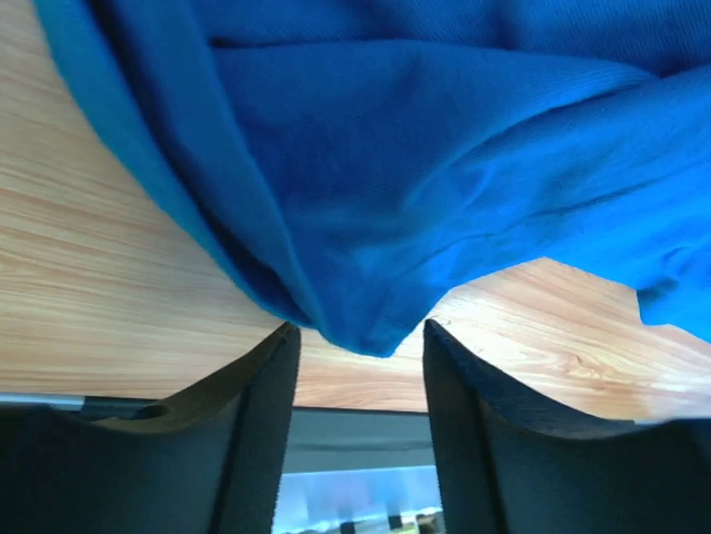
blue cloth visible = 1
